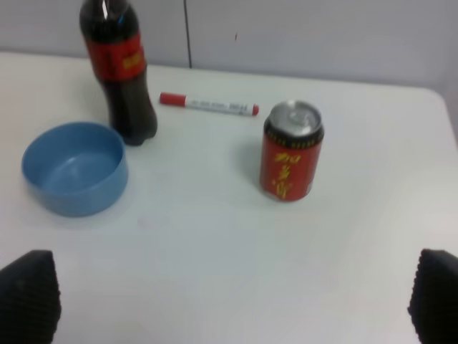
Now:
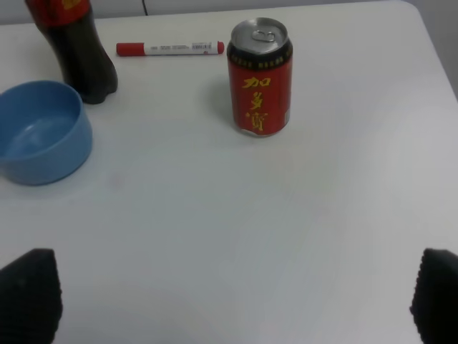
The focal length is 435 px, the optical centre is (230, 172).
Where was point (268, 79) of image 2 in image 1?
[298, 156]
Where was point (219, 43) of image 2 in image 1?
[254, 106]
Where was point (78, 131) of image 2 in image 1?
[117, 175]
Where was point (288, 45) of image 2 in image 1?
[320, 131]
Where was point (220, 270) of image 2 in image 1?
[228, 329]
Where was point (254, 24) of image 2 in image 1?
[292, 105]
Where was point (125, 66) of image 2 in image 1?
[166, 113]
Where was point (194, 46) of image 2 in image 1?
[231, 106]
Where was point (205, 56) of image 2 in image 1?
[240, 116]
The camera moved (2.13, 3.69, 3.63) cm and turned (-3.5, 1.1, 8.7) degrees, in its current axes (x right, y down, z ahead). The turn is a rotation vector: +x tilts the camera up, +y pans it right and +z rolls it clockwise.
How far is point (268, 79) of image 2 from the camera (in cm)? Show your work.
Same point in image 1: (298, 156)
Lens distortion: small
Corrected for the turn = (298, 156) rotated by (3.5, -1.1, -8.7) degrees = (285, 120)
Disparity in y = 120 - 79 = 41 px
Pixels from centre = 120 - 172 = -52 px
Depth = (focal length * move down - pixels from centre * move ahead) / disparity = (435 * 3.69 - (-52) * 3.63) / 41 = (1605.15 - (-188.76)) / 41 = 1793.91 / 41 = 43.8 cm
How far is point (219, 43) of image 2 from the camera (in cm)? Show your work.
Same point in image 1: (254, 106)
Lens distortion: small
Corrected for the turn = (254, 106) rotated by (3.5, -1.1, -8.7) degrees = (233, 76)
Disparity in y = 76 - 43 = 33 px
Pixels from centre = 76 - 172 = -96 px
Depth = (focal length * move down - pixels from centre * move ahead) / disparity = (435 * 3.69 - (-96) * 3.63) / 33 = (1605.15 - (-348.48)) / 33 = 1953.63 / 33 = 59.2 cm
